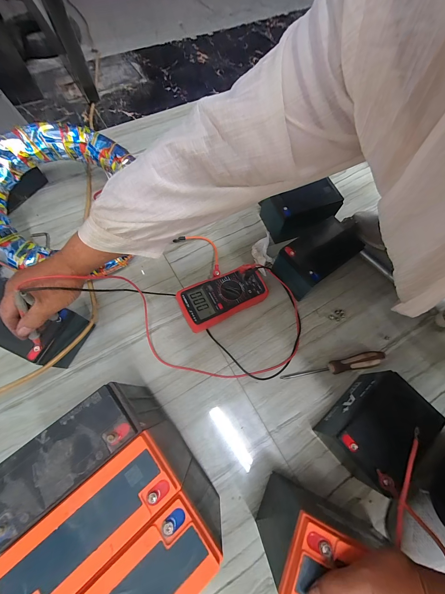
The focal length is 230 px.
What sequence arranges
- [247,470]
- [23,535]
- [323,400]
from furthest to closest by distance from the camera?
[323,400]
[247,470]
[23,535]

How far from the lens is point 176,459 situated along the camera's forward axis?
0.360 meters

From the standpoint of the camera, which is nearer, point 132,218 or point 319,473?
point 132,218

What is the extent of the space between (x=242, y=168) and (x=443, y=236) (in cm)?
18.6

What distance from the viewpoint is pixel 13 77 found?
773mm

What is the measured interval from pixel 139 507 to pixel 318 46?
0.429m

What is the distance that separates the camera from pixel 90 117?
2.538 ft

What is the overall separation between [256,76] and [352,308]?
50.3cm

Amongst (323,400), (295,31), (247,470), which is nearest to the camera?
(295,31)

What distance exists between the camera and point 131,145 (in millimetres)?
730

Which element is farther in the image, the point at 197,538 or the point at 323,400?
the point at 323,400

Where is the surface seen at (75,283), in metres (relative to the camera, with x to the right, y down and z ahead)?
(-0.199, -0.019, 0.312)

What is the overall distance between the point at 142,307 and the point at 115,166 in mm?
357

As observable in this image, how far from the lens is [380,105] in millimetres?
144

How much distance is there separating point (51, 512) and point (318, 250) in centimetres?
61.1

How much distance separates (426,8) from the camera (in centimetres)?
11.1

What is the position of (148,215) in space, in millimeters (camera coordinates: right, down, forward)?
(-77, -84, 240)

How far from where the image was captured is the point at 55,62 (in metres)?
1.187

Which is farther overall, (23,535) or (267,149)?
(23,535)

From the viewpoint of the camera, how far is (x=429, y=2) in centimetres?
10.9

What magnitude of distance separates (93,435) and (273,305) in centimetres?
40.7

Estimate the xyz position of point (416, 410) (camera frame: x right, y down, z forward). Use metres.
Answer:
(0.312, 0.182, 0.373)

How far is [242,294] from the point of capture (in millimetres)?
501
